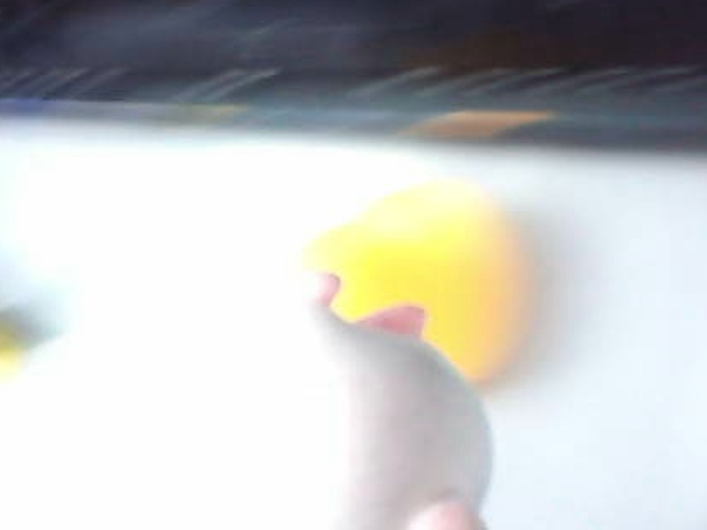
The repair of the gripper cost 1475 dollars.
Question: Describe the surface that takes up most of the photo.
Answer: It is a bright, plain white surface.

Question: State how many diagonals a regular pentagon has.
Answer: A regular pentagon has five diagonals.

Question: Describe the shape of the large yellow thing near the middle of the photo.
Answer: It looks roughly rounded, with blurry edges.

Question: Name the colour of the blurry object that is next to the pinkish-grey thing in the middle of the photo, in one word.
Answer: Yellow

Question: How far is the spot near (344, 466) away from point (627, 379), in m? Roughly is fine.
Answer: 0.10

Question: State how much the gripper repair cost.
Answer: 1475 dollars

